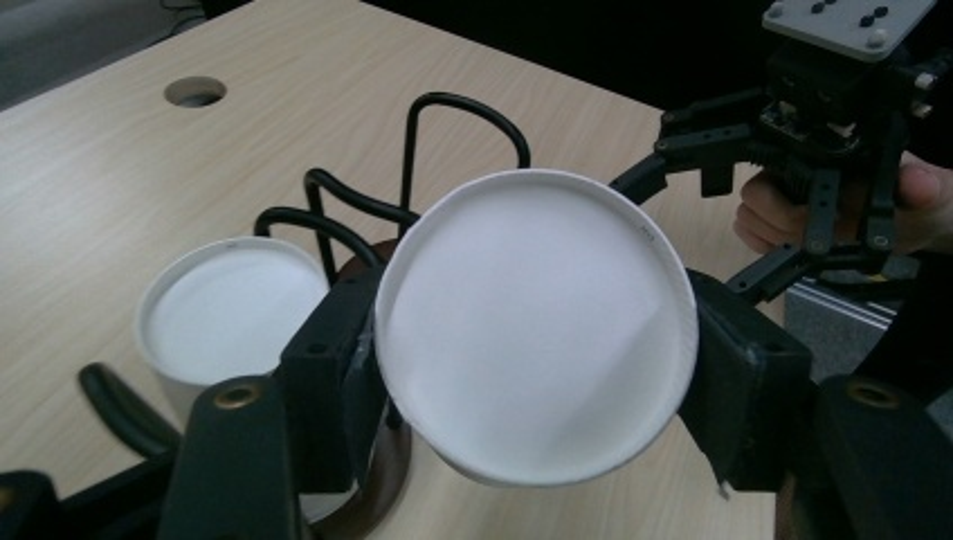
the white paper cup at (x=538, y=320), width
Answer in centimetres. 5.2
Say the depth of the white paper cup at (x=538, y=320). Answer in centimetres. 8.2
